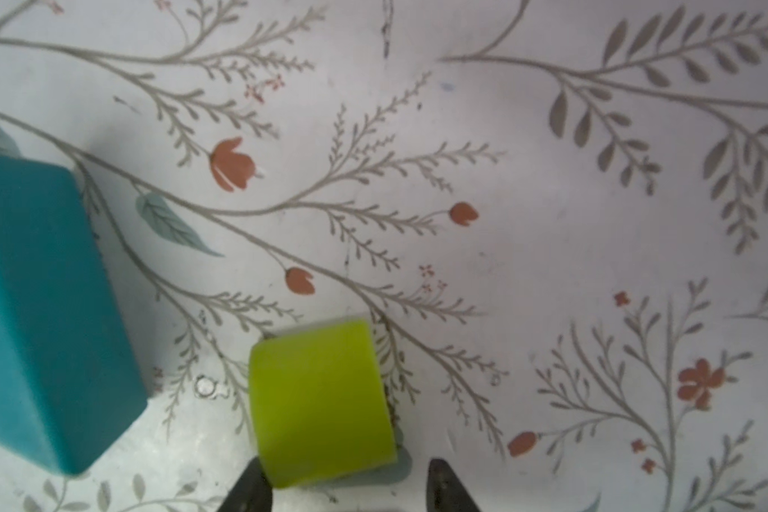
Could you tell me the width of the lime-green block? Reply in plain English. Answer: The lime-green block measures 3.1 centimeters across.
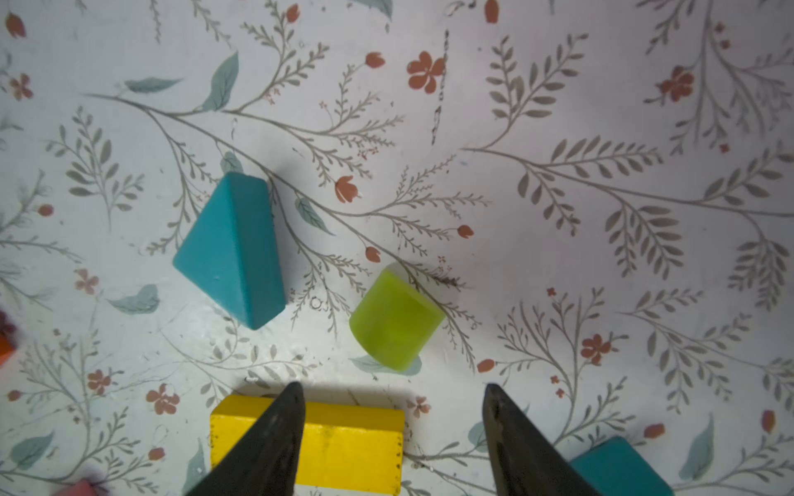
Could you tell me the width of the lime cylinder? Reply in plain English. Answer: The lime cylinder measures 3.2 centimeters across.
